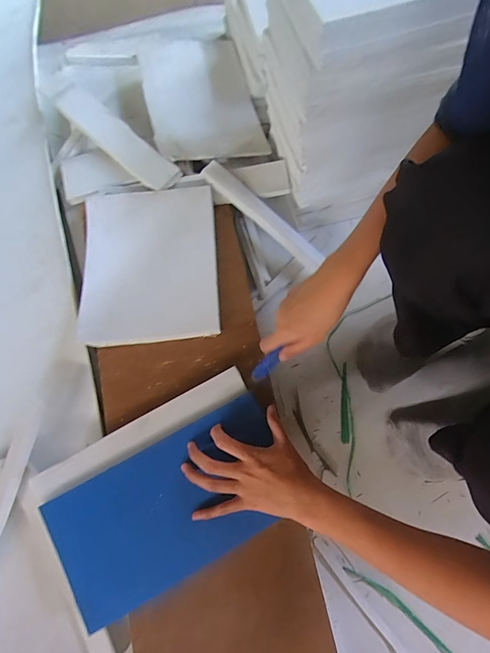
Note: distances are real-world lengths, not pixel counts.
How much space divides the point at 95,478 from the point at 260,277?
37.5cm

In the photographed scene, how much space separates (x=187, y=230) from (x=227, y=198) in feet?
0.267

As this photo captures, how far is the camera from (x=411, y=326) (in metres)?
0.487

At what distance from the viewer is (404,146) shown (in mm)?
547

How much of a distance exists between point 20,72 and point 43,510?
2.652ft

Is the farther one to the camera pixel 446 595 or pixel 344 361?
pixel 344 361

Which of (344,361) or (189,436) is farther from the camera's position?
(344,361)

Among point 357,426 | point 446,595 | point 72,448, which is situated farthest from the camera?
point 357,426

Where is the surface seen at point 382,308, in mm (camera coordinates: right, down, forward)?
(219, -21, 581)

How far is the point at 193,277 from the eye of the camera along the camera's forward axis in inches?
21.39

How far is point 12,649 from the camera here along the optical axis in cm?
38.3

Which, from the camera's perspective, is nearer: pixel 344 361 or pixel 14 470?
pixel 14 470

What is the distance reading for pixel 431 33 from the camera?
0.419m

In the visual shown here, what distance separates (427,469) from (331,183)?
437mm

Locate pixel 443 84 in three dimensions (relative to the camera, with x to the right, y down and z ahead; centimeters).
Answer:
(23.6, -27.9, 47.5)

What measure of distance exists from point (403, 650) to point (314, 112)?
668mm

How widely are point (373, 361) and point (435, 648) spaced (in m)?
0.385

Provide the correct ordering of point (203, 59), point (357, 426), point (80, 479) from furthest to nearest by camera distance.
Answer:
point (203, 59)
point (357, 426)
point (80, 479)

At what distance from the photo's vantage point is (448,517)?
0.471 metres

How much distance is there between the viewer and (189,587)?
39.0cm

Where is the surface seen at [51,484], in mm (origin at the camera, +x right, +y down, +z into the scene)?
(-232, 193, 406)

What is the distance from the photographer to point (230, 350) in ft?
1.637

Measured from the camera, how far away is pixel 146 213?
0.549 meters
